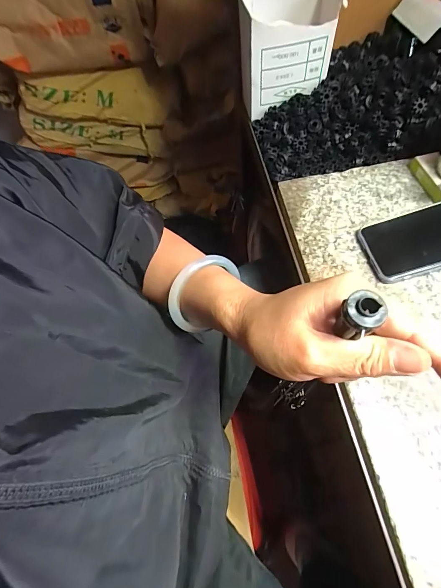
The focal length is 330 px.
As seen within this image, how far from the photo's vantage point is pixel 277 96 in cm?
47.9

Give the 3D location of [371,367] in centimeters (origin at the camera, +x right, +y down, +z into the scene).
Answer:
(7.6, 3.6, 16.8)

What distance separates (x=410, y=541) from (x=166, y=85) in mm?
1063

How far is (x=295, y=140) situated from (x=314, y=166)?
4.7 centimetres

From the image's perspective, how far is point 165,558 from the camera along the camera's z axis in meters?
0.262

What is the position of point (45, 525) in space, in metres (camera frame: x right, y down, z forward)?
(-0.090, 0.118, 0.177)

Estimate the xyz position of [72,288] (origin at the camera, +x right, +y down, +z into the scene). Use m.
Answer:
(-0.098, -0.005, 0.218)

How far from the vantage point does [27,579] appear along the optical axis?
6.45 inches

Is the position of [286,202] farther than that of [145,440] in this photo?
Yes

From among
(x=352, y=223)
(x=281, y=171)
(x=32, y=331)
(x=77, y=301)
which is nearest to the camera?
(x=32, y=331)

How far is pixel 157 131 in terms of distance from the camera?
1.003 m

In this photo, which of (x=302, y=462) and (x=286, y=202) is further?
(x=302, y=462)

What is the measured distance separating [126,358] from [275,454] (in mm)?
854

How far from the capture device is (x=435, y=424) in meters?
0.289

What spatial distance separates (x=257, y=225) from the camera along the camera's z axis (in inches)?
33.07

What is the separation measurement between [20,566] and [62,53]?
102.7 centimetres

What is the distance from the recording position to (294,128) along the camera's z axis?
464 mm

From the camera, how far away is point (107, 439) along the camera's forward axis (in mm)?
215

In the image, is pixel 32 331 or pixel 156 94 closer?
pixel 32 331

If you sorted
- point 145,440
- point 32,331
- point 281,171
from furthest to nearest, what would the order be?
point 281,171 > point 145,440 > point 32,331

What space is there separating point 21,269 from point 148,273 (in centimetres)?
11.2

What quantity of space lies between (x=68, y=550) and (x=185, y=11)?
0.994 metres

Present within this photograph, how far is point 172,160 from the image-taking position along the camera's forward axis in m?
1.196
